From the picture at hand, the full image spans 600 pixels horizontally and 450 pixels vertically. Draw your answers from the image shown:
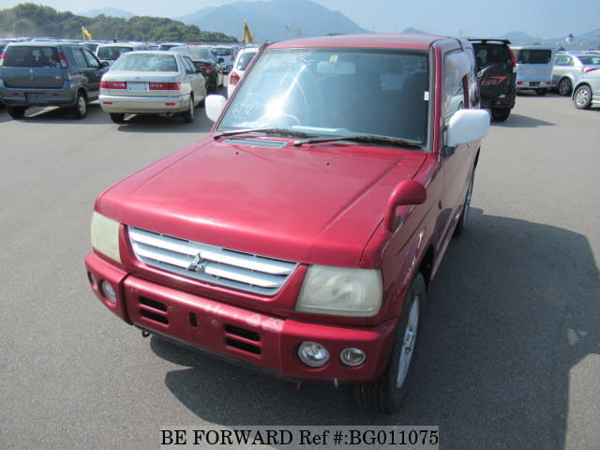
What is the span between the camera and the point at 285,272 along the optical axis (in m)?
2.11

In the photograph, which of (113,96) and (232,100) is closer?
(232,100)

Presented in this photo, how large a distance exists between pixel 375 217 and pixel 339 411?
1.16 m

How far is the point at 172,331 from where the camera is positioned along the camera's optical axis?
2373mm

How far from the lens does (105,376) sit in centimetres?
292

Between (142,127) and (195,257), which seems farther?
(142,127)

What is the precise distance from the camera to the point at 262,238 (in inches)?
83.7

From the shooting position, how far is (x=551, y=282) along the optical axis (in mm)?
4227

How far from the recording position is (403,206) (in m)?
2.38

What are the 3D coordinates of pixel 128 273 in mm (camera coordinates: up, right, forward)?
(-246, -870, 2496)

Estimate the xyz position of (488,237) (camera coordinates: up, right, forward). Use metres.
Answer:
(-0.13, 2.01, 5.21)

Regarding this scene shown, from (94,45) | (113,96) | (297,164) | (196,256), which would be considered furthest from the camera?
(94,45)

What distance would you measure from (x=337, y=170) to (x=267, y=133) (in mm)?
769

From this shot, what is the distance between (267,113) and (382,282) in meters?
1.80

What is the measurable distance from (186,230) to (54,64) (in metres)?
11.2

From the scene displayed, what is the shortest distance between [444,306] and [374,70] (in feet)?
6.04

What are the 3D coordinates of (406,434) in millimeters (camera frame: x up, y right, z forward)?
(-1091, 554, 2555)

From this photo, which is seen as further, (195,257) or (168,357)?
(168,357)

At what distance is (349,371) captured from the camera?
2.16 metres

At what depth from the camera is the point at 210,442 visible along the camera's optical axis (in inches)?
98.5

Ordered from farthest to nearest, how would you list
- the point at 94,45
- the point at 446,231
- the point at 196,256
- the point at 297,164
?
the point at 94,45
the point at 446,231
the point at 297,164
the point at 196,256

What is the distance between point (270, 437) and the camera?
253 cm

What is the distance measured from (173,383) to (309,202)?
1.39m
